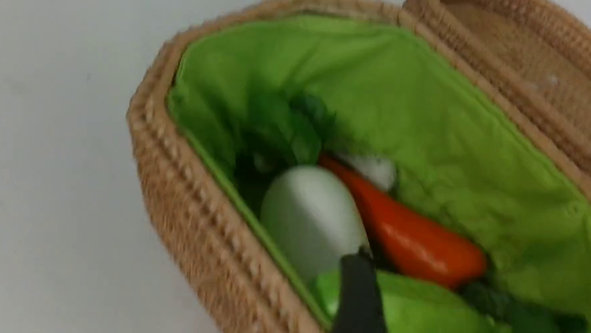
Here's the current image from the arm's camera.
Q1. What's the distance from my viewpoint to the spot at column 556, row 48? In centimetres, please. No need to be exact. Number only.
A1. 45

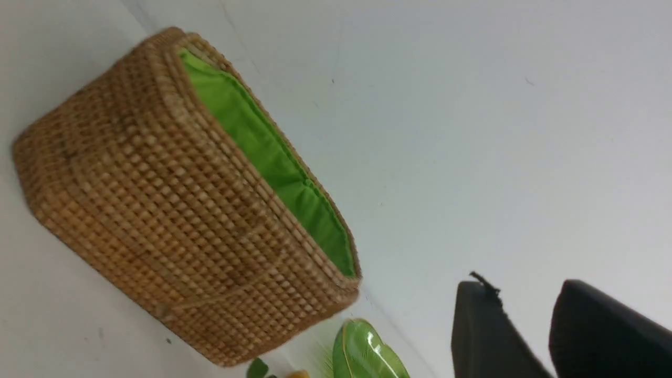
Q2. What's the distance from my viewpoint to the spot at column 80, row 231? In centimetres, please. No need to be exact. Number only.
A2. 32

